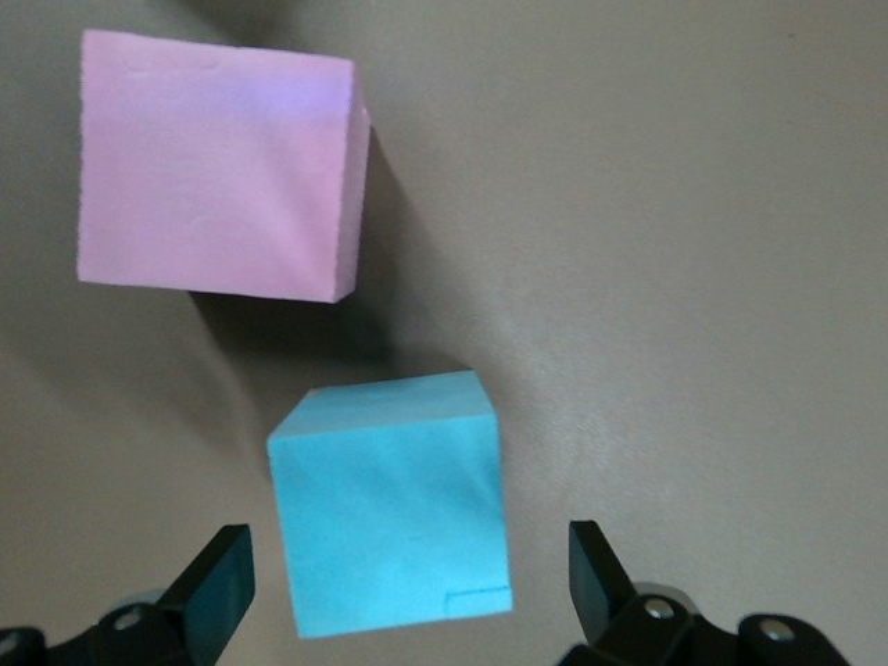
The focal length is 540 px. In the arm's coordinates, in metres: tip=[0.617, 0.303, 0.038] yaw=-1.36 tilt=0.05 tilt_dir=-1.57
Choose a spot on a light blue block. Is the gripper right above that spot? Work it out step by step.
Light blue block: pixel (386, 465)
Where the gripper would land: (411, 530)
Error right in the image: about -0.007 m
Error up in the image: about 0.027 m
Image right, in the arm's axes = (cos(yaw), sin(yaw)) = (cos(-1.36), sin(-1.36)) = (0.209, -0.978)
Image up, in the arm's axes = (-sin(yaw), cos(yaw)) = (0.978, 0.209)
Move = error right * image right + error up * image up = -0.007 * (0.209, -0.978) + 0.027 * (0.978, 0.209) = (0.025, 0.012) m
Goal = tip + move = (0.617, 0.303) + (0.025, 0.012) = (0.642, 0.315) m
Length of the move = sqrt(0.025^2 + 0.012^2) = 0.028 m
Lined up (within 0.02 m)? 0.028 >= 0.02, so no
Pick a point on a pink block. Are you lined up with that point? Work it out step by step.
Pink block: pixel (224, 174)
Where the gripper would land: (411, 530)
Error right in the image: about -0.043 m
Error up in the image: about 0.102 m
Image right, in the arm's axes = (cos(yaw), sin(yaw)) = (cos(-1.36), sin(-1.36)) = (0.209, -0.978)
Image up, in the arm's axes = (-sin(yaw), cos(yaw)) = (0.978, 0.209)
Move = error right * image right + error up * image up = -0.043 * (0.209, -0.978) + 0.102 * (0.978, 0.209) = (0.091, 0.063) m
Goal = tip + move = (0.617, 0.303) + (0.091, 0.063) = (0.708, 0.366) m
Length of the move = sqrt(0.091^2 + 0.063^2) = 0.111 m
Lined up (within 0.02 m)? 0.111 >= 0.02, so no
